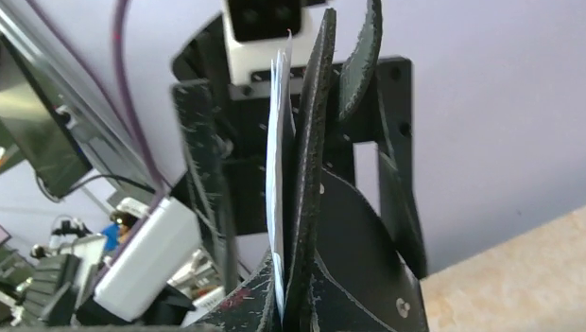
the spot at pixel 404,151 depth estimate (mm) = 221
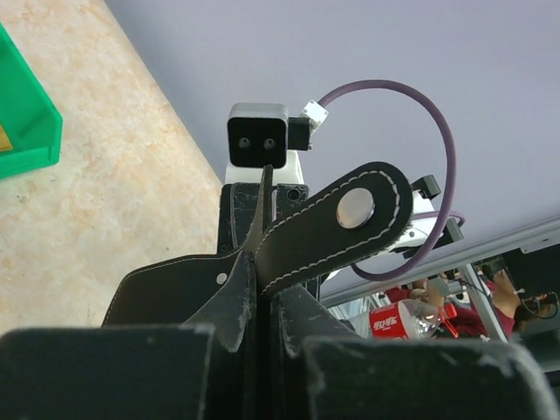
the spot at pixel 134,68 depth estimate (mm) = 786
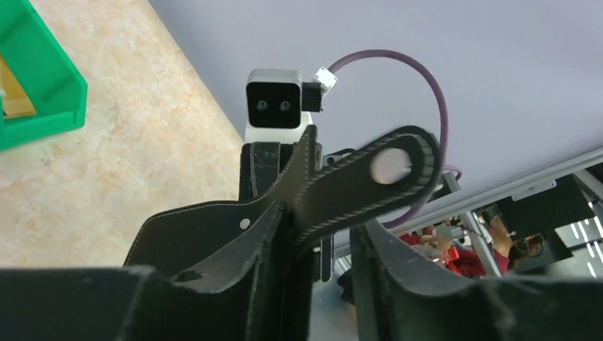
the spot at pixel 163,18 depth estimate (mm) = 862
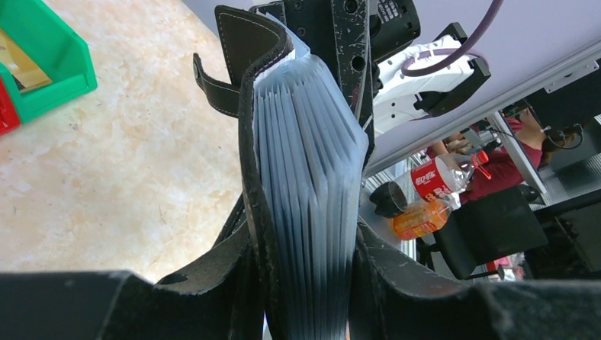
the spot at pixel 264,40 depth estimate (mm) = 188
